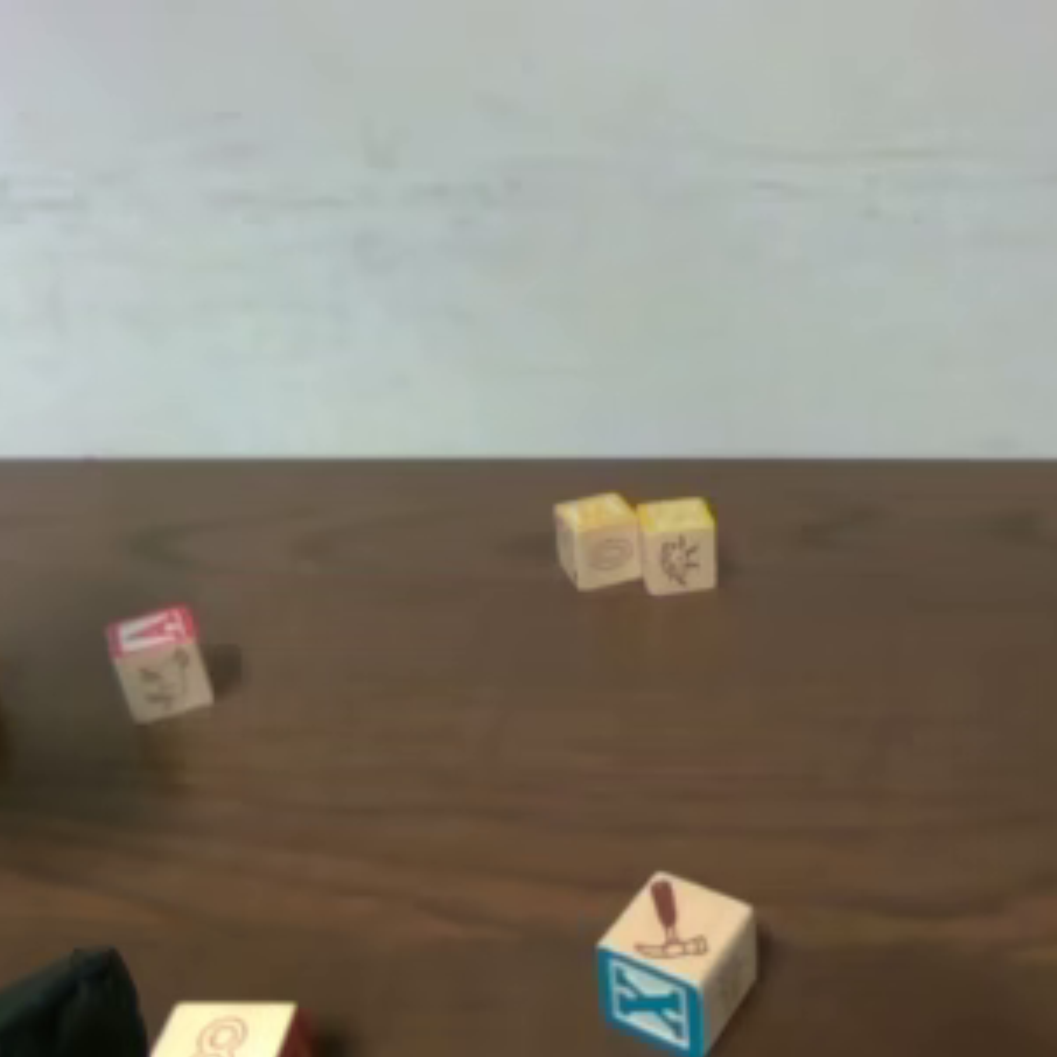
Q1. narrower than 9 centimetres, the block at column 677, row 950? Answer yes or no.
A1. yes

